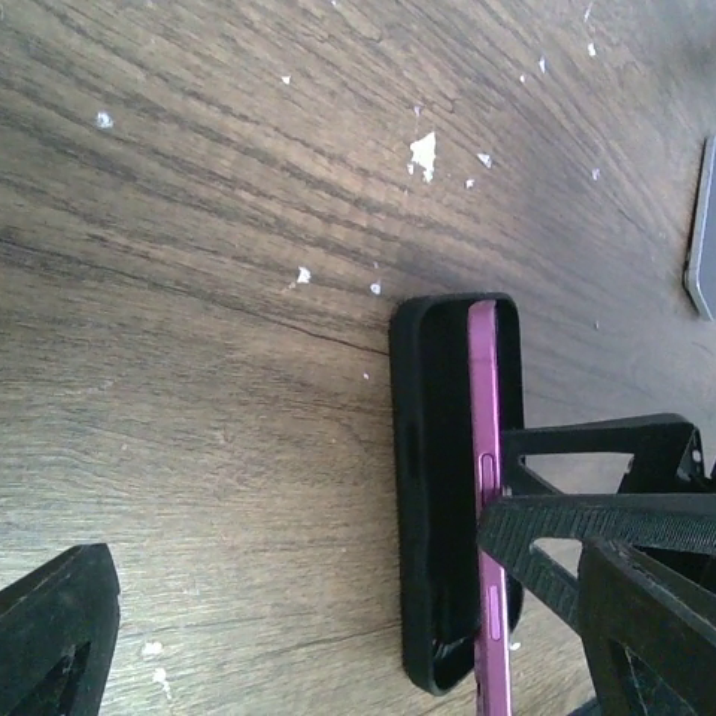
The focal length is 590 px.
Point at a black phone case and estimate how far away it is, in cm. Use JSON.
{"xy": [428, 327], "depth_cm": 20.4}
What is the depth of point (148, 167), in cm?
14.1
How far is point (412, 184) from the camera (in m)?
0.21
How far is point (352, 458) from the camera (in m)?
0.20
